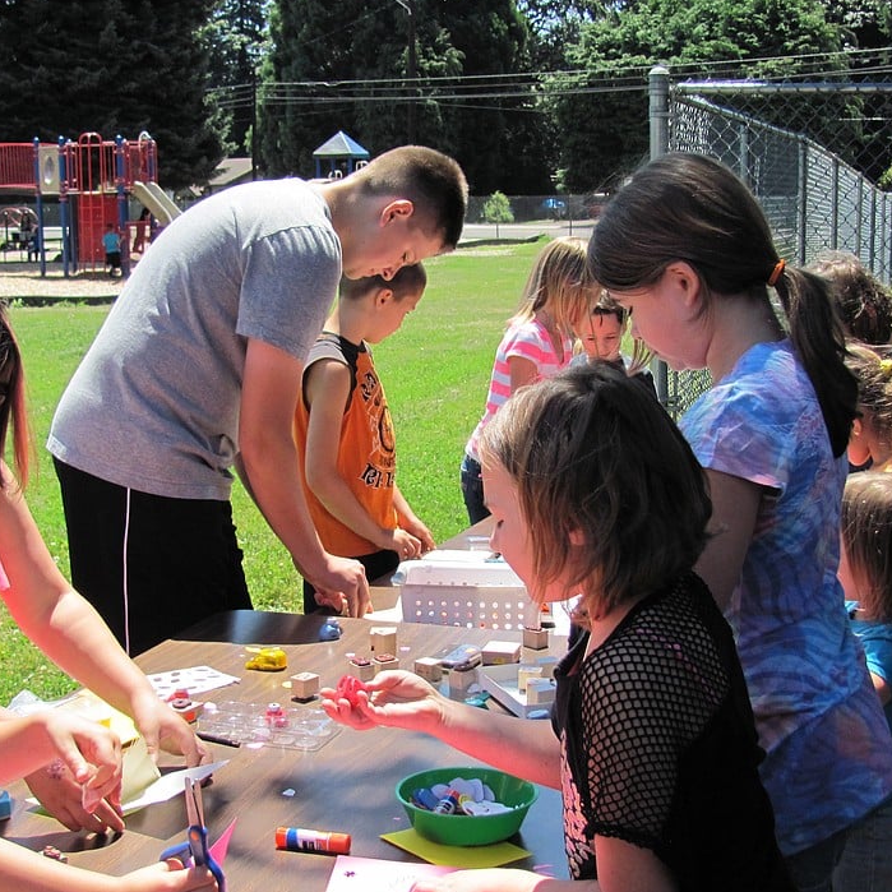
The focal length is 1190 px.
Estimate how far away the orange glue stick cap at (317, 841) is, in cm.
171.0
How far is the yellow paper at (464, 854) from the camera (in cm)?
170.9
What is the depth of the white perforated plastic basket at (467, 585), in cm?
289.6
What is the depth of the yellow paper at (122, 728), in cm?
202.4
